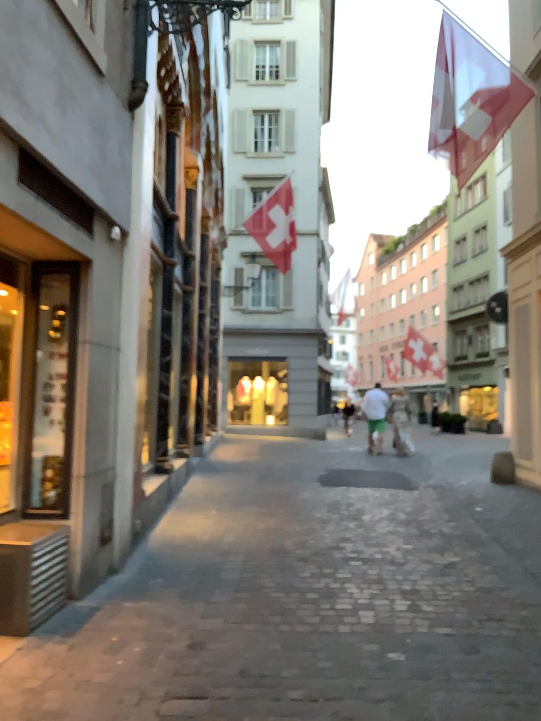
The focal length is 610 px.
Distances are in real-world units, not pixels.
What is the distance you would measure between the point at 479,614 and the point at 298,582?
3.92 ft

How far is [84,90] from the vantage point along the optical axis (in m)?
3.77

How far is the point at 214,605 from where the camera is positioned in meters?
3.77

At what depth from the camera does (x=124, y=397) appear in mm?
4484

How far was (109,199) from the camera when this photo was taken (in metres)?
4.33

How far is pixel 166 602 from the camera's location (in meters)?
3.81

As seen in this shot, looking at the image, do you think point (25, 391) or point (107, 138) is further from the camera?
point (107, 138)

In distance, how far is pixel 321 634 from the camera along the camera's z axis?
10.9 ft

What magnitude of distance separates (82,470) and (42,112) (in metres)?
2.22

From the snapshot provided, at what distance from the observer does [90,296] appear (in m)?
4.22

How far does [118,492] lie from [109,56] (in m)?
3.09

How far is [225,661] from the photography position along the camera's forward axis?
2994 mm

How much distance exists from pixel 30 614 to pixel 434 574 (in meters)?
2.71

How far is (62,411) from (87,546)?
36.1 inches

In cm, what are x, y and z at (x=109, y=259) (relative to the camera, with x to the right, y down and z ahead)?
(-113, -66, 432)

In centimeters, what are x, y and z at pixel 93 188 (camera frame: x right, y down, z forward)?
(-115, -107, 397)

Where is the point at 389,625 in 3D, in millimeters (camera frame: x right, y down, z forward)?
(678, 1547, 3453)

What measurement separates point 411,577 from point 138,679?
2.21 meters

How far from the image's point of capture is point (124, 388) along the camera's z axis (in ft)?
14.7
